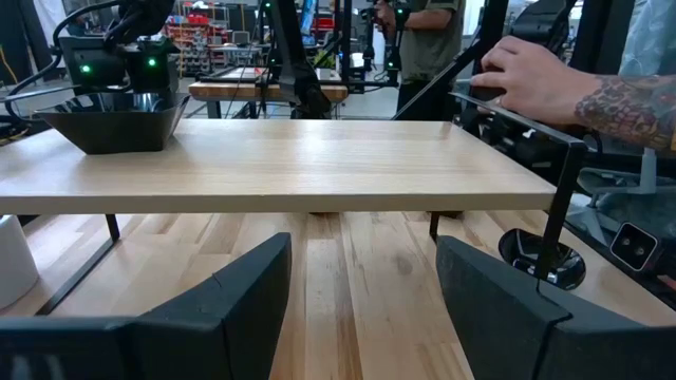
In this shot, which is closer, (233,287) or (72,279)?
(233,287)

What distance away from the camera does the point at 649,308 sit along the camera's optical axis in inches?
13.07

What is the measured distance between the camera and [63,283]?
0.351 m

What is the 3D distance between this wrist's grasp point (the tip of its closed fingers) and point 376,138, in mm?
230

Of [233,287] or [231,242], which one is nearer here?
[233,287]

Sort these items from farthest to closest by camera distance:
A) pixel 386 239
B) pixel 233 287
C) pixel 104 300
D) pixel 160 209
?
pixel 386 239 → pixel 104 300 → pixel 160 209 → pixel 233 287

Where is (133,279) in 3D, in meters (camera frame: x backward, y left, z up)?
(-0.350, 0.214, -0.089)

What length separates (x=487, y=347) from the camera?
7.8 cm

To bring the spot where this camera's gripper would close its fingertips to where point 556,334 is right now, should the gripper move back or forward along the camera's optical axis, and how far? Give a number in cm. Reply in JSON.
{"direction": "back", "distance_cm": 5.1}

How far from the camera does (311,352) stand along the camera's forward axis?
290 mm

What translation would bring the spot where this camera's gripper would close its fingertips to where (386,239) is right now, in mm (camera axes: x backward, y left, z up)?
(-337, -49, -41)

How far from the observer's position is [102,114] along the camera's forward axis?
0.823 feet

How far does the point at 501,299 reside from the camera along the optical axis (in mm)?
73

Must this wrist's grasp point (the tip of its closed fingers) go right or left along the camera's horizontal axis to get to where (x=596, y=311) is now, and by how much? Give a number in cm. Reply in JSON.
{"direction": "right", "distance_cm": 3.7}

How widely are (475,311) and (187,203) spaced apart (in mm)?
188

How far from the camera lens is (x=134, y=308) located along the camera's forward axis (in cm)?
31.6

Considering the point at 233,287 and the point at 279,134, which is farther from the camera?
the point at 279,134

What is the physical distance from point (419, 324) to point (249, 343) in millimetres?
283

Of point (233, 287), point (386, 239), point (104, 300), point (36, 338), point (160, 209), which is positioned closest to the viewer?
point (36, 338)

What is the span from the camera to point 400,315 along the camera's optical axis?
32.9 centimetres

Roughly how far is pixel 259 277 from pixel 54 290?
388 millimetres

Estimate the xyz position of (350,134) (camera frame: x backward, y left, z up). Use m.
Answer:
(-0.337, -0.009, 0.058)

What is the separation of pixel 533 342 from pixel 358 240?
38.1 cm

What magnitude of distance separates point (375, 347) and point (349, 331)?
28mm

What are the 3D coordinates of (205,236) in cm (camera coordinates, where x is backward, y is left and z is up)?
(-43.0, 17.1, -5.5)

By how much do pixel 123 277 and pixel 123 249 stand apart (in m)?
0.056

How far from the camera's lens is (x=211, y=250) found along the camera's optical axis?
0.407 meters
